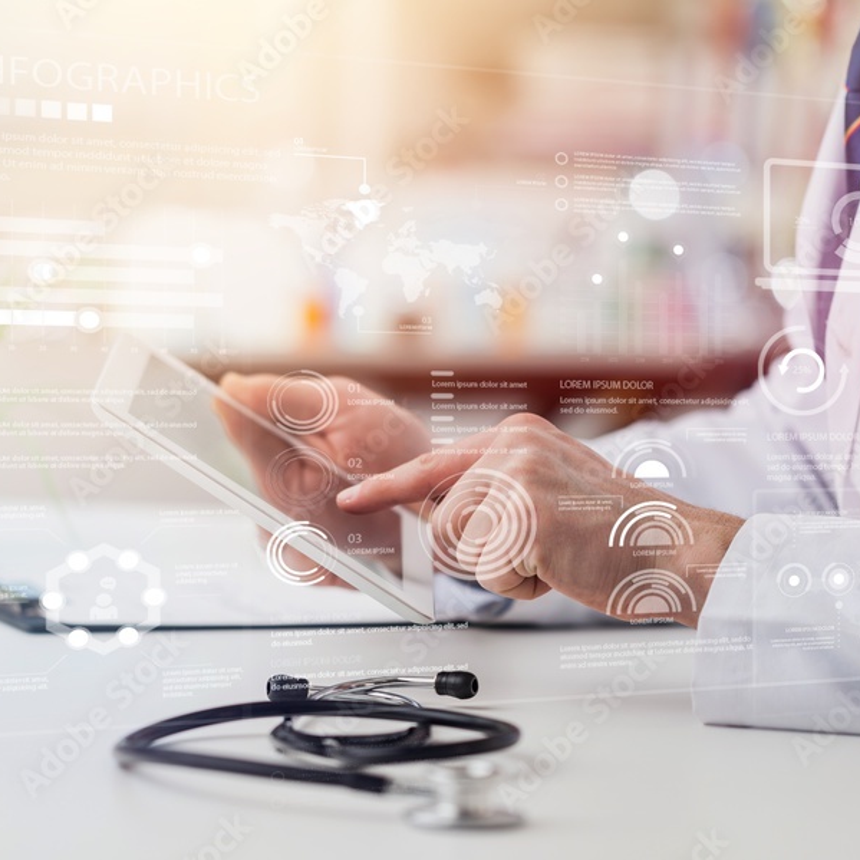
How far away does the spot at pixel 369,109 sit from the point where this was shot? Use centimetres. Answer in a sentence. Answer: The range from the camera to the spot at pixel 369,109 is 79.2 centimetres.
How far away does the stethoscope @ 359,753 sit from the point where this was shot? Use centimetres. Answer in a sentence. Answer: The range from the camera to the stethoscope @ 359,753 is 73.6 centimetres.
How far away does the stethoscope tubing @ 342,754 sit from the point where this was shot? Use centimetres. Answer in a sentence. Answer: The range from the camera to the stethoscope tubing @ 342,754 is 73.5 centimetres.
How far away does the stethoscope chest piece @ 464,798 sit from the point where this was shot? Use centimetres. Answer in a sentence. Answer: The range from the camera to the stethoscope chest piece @ 464,798 is 70.6 centimetres.
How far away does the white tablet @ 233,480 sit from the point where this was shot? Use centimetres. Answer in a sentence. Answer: The range from the camera to the white tablet @ 233,480 is 77.0 centimetres.
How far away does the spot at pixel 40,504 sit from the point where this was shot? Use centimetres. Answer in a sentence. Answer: The range from the camera to the spot at pixel 40,504 is 74.1 centimetres.
